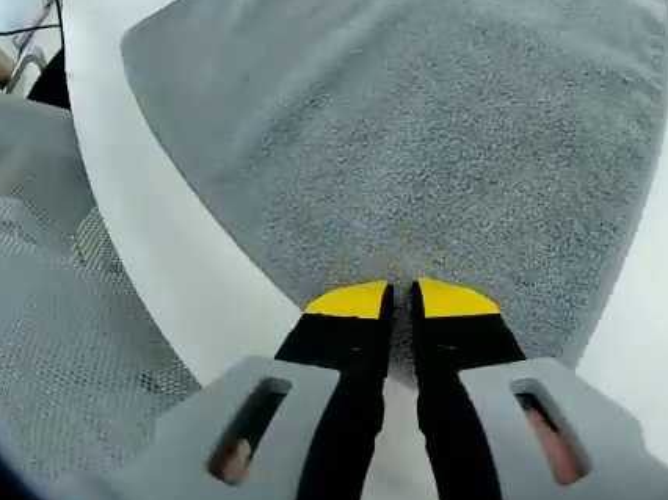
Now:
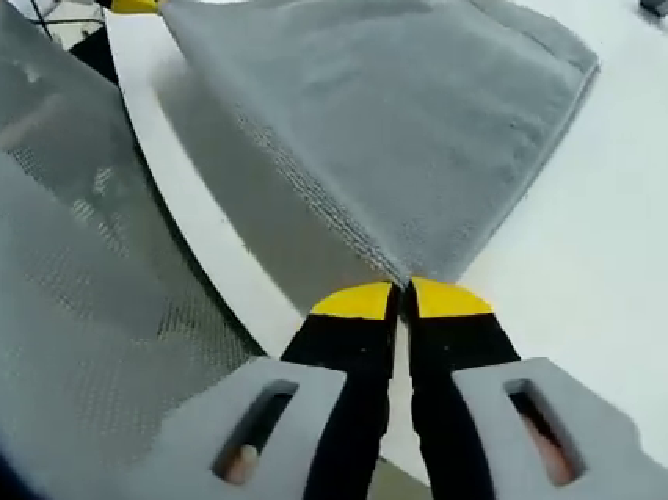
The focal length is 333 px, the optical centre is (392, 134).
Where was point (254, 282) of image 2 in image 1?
hidden
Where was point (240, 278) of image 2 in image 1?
hidden
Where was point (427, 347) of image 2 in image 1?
on the gripper
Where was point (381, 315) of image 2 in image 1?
on the gripper
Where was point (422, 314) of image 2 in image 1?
on the gripper
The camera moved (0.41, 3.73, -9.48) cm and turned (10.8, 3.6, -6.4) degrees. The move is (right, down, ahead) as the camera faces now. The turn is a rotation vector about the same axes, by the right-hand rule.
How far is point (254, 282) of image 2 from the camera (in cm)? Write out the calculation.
Same point in image 1: hidden, so can't triangulate
Estimated depth: about 17.7 cm
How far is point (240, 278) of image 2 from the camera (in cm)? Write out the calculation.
Same point in image 1: hidden, so can't triangulate
Estimated depth: about 17.9 cm
